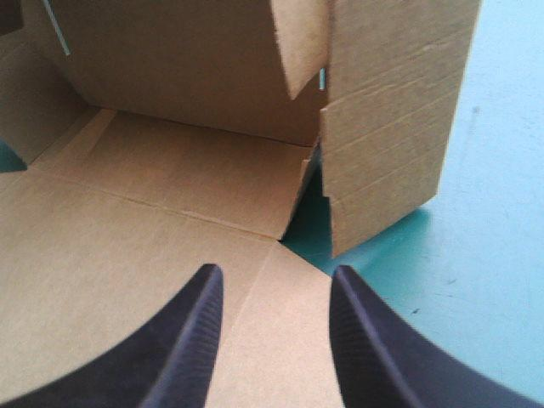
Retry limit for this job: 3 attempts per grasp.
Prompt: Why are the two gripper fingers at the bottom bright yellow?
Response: The gripper fingers aren't yellow; they look dark, nearly black.

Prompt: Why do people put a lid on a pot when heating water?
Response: A lid traps heat and steam, so the water boils sooner.

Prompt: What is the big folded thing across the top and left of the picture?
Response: An open cardboard box

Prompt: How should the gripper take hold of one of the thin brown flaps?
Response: Pinch it gently near a free edge and move it along its crease so it doesn't bend or tear.

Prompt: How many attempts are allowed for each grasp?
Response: 3 attempts

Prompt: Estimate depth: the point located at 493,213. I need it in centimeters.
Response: 31.1 cm.

